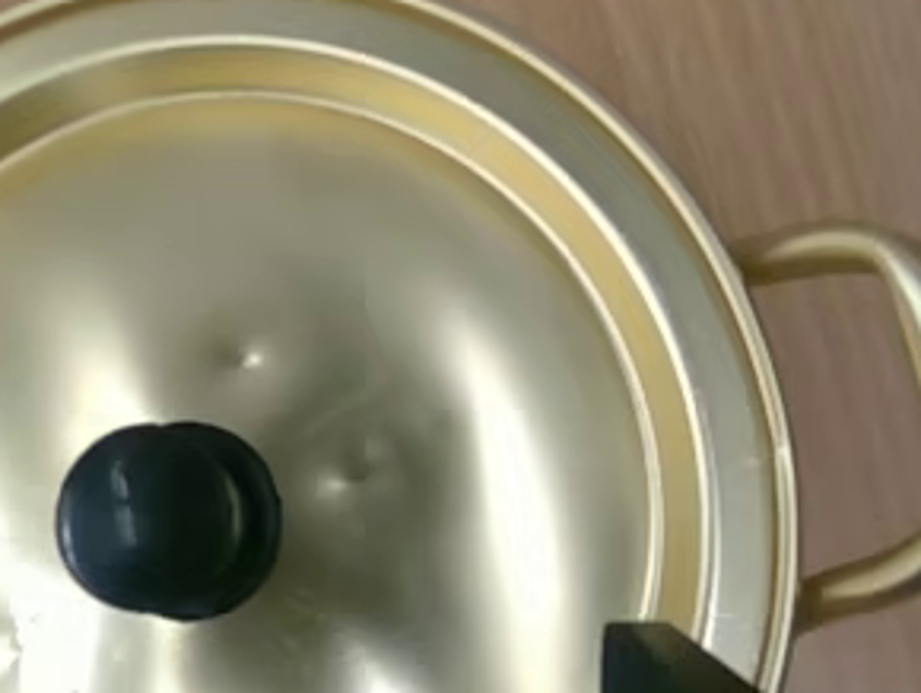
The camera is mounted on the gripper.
the black round knob at column 169, row 503, width
In millimetres, please. Number only. -> 30
Camera distance of the black round knob at column 169, row 503? In millimetres, please. Number only. -> 160
